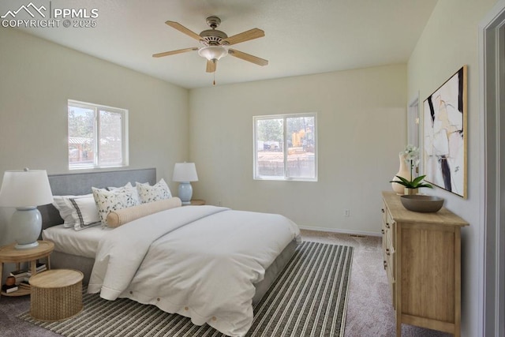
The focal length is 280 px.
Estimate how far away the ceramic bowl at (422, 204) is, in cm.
202.9
